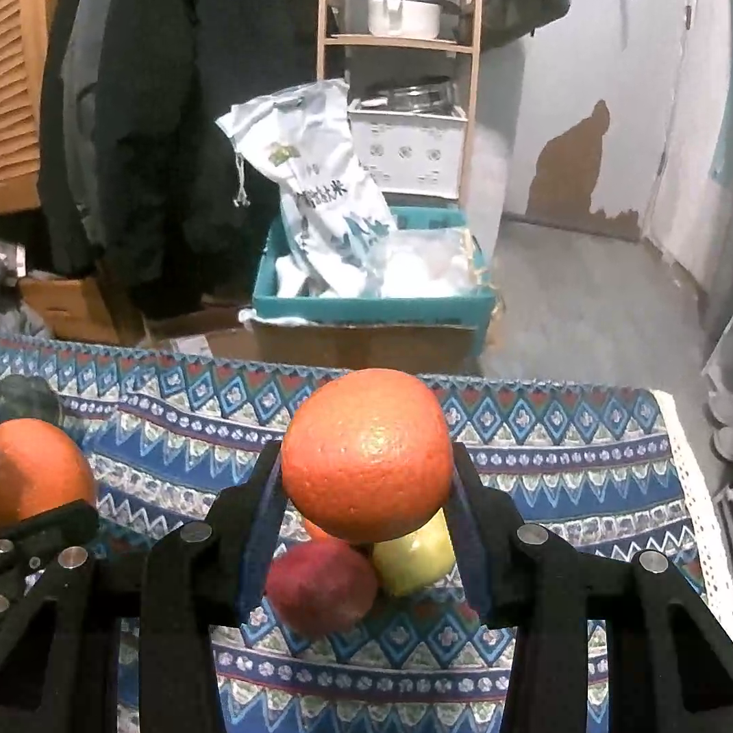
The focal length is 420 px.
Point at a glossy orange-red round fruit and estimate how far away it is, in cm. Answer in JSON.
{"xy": [368, 456], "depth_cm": 8.9}
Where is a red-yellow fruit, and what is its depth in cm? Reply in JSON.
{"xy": [322, 586], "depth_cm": 23.4}
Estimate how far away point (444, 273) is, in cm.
61.5
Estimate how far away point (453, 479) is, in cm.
9.7
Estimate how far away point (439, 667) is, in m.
0.240
